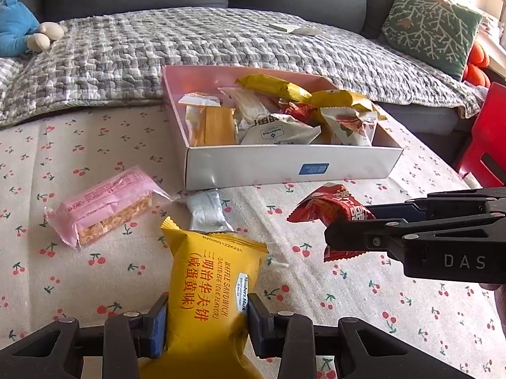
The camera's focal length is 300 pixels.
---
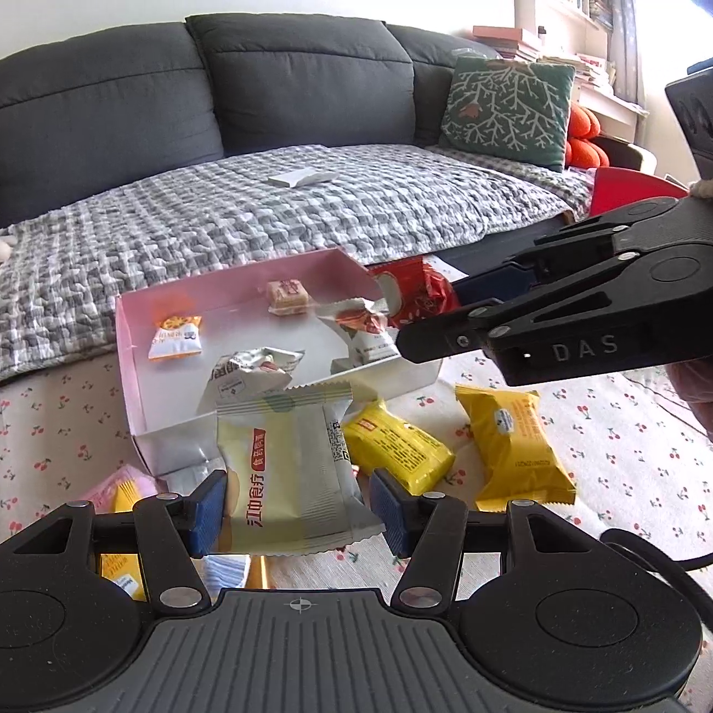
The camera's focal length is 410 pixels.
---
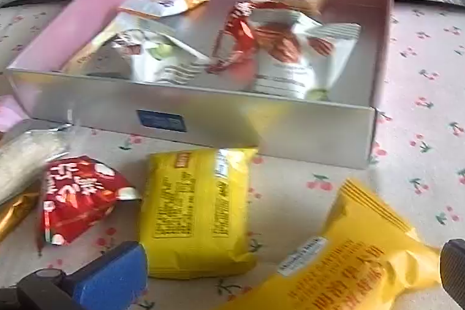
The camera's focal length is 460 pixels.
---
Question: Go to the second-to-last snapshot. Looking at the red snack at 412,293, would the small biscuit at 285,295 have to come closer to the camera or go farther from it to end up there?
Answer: closer

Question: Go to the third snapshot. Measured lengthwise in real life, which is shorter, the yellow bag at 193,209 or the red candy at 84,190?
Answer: the red candy

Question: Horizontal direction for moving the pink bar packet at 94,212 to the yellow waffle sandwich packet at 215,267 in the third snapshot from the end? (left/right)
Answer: right

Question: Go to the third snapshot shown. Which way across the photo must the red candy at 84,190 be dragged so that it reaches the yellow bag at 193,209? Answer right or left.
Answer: right

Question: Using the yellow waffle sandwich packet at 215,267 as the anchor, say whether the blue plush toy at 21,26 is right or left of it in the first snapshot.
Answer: left

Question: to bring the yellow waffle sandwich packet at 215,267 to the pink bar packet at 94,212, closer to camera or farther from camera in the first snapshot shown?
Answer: farther

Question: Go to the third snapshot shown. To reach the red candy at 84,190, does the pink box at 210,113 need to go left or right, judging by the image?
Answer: left

